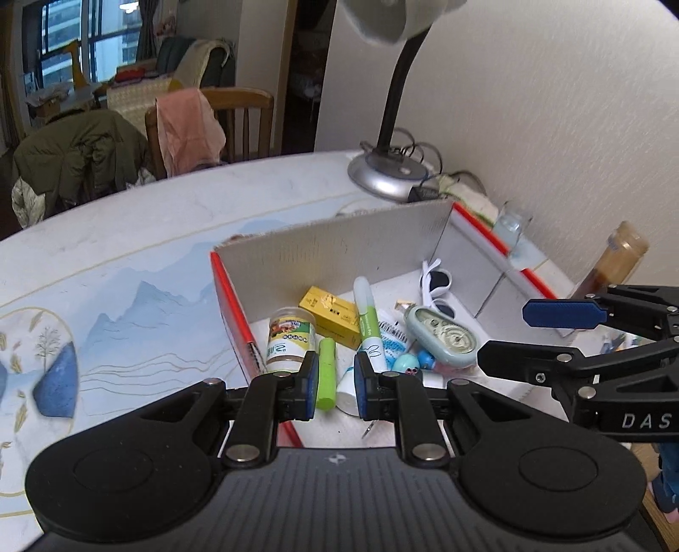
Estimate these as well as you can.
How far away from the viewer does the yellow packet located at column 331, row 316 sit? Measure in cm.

31.2 cm

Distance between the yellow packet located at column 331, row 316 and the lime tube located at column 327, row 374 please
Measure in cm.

6.3 cm

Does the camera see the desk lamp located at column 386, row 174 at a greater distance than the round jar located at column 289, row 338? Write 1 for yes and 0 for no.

1

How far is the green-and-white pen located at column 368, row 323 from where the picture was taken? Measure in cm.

29.1 cm

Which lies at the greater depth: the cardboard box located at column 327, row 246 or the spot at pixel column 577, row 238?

the spot at pixel column 577, row 238

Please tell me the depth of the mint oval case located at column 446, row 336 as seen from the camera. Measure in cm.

29.3 cm

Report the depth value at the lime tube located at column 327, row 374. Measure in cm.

26.9 cm

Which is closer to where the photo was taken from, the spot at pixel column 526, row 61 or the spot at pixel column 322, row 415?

the spot at pixel column 322, row 415

